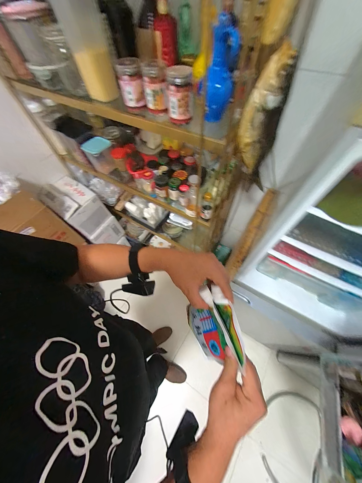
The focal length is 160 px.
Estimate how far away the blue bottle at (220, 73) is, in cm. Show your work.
Edge pixels: (228, 14), (212, 122)
Actual size ≈ 29.7 cm
Size in pixels = √((228 - 212)² + (122 - 14)²) = 109 px
Distance = focal length · actual size / size in pixels = 160 · 29.7 / 109 = 43.6 cm
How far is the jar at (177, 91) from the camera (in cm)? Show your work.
Edge pixels: (178, 64), (179, 124)
Actual size ≈ 16.9 cm
Size in pixels = √((179 - 178)² + (124 - 64)²) = 60 px
Distance = focal length · actual size / size in pixels = 160 · 16.9 / 60 = 45.1 cm
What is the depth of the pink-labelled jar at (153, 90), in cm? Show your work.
Edge pixels: (151, 61), (158, 114)
Actual size ≈ 15.9 cm
Size in pixels = √((158 - 151)² + (114 - 61)²) = 53 px
Distance = focal length · actual size / size in pixels = 160 · 15.9 / 53 = 48.0 cm
